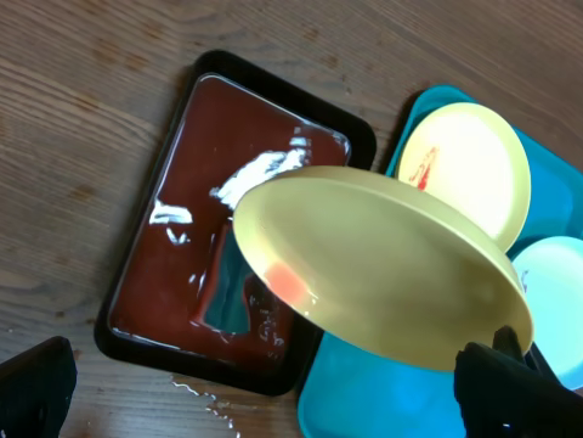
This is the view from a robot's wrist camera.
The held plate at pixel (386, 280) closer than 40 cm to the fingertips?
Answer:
Yes
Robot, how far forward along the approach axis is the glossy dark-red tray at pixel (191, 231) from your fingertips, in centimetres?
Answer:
24.9 cm forward.
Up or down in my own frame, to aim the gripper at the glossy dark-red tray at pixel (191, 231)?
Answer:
Go down.
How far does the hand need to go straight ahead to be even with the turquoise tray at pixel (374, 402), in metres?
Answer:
About 0.227 m, forward only.
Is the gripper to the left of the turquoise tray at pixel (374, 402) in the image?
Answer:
Yes
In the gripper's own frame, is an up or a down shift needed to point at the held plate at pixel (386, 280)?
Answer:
In gripper coordinates, the vertical direction toward the held plate at pixel (386, 280) is down.
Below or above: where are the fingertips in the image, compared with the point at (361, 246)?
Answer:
The fingertips appear below the point at (361, 246) in the image.
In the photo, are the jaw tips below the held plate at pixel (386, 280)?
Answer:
Yes.
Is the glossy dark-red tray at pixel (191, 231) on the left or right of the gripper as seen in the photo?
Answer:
Left for the glossy dark-red tray at pixel (191, 231).
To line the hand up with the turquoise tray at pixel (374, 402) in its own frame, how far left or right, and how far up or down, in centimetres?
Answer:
Move the gripper 11.9 cm right and 29.6 cm down.
